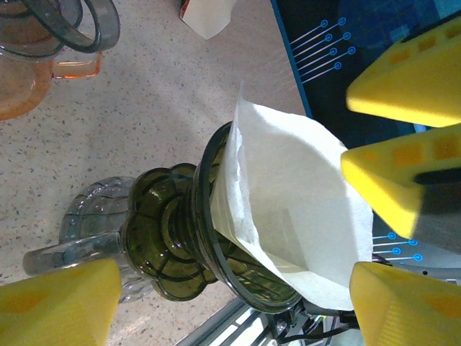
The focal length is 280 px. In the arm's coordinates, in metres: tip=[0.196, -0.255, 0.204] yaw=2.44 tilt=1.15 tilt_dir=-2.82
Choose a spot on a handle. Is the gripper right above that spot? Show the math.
Handle: pixel (66, 255)
Spot straight below the gripper: (41, 285)
Offset right in the image ≈ -0.012 m (measured parallel to the ground, though from here the point appears right of the landing spot)
Offset up in the image ≈ 0.015 m
Image right, in the arm's axes = (cos(yaw), sin(yaw)) = (cos(2.44), sin(2.44)) = (-0.764, 0.645)
Image up, in the arm's axes = (-sin(yaw), cos(yaw)) = (-0.645, -0.764)
Move = offset right × image right + offset up × image up = -0.012 × (-0.764, 0.645) + 0.015 × (-0.645, -0.764) = (-0.001, -0.019) m
New position = tip + move = (0.196, -0.255) + (-0.001, -0.019) = (0.195, -0.274) m
Distance to move = √((-0.001)² + (-0.019)²) = 0.019 m
Lined up (within 0.02 m)? 0.019 < 0.02, so yes
